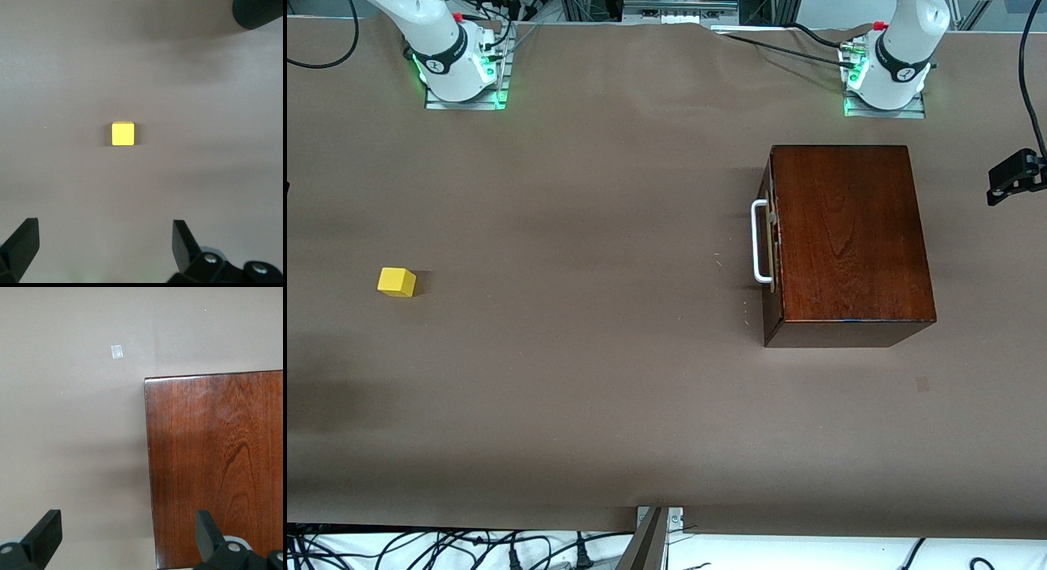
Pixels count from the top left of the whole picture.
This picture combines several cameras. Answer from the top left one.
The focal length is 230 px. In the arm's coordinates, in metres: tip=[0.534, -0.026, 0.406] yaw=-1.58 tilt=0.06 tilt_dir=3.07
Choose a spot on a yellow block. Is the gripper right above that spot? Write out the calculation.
Yellow block: at (123, 134)
Spot straight below the gripper: (117, 141)
Error right in the image ≈ 0.015 m
Error up in the image ≈ 0.015 m
Image right, in the arm's axes = (cos(yaw), sin(yaw)) = (cos(-1.58), sin(-1.58)) = (-0.009, -1.000)
Image up, in the arm's axes = (-sin(yaw), cos(yaw)) = (1.000, -0.009)
Move = error right × image right + error up × image up = 0.015 × (-0.009, -1.000) + 0.015 × (1.000, -0.009) = (0.015, -0.015) m
New position = tip + move = (0.534, -0.026) + (0.015, -0.015) = (0.549, -0.041) m
Length of the move = √(0.015² + (-0.015)²) = 0.021 m
Lined up (within 0.02 m)? 0.021 ≥ 0.02, so no
